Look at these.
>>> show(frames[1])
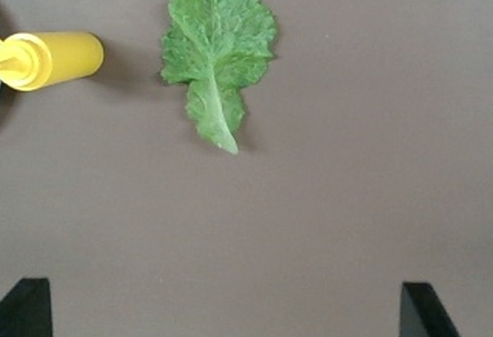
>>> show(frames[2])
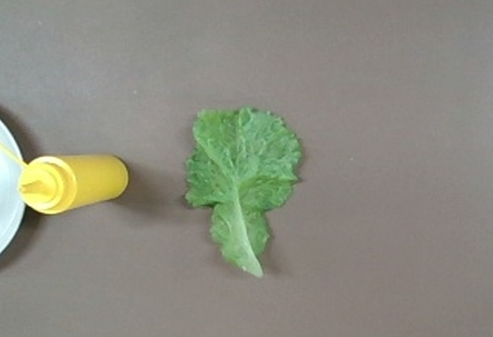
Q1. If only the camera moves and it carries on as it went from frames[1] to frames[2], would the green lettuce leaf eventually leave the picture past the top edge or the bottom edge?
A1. the bottom edge

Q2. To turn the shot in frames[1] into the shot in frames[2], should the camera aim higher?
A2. yes

